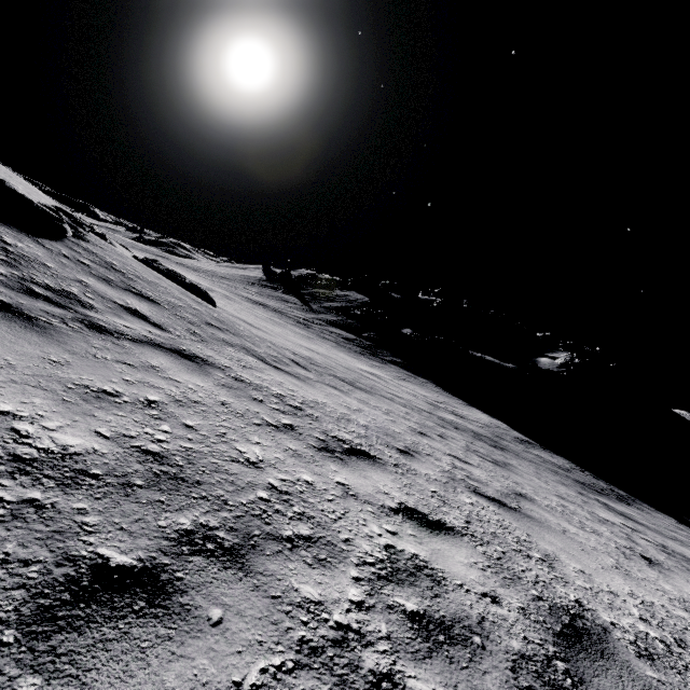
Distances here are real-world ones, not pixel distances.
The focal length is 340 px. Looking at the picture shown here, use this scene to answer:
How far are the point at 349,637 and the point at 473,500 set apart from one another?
130 inches

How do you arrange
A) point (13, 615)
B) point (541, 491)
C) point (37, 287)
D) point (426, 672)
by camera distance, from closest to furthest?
1. point (13, 615)
2. point (426, 672)
3. point (37, 287)
4. point (541, 491)

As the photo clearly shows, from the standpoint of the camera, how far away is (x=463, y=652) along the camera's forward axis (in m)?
1.58

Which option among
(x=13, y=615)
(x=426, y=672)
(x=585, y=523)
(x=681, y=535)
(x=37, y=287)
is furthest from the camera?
(x=681, y=535)

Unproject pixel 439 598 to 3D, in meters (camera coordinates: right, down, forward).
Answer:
(0.52, 1.39, 1.89)

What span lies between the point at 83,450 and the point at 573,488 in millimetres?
13591

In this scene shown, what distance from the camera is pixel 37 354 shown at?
2242 mm

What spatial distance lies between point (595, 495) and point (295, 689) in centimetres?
1539

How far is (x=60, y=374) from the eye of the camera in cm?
215

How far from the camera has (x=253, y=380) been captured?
175 inches

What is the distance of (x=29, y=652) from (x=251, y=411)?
7.93 ft

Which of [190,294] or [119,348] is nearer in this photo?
[119,348]

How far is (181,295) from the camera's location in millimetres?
7121

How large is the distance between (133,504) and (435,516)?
246cm

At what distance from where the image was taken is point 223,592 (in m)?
1.28

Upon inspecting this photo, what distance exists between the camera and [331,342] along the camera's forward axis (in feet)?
86.9

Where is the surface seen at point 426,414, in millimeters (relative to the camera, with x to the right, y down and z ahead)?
(2947, 2518, 12492)

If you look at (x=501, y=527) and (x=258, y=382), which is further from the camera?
(x=258, y=382)

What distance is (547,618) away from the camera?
7.37 ft

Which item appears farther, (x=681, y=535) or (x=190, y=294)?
(x=681, y=535)

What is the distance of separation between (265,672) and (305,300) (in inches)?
1785

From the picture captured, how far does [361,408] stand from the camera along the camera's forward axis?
6.70 meters

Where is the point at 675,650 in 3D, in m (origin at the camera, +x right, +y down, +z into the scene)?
(2.61, 2.41, 2.72)
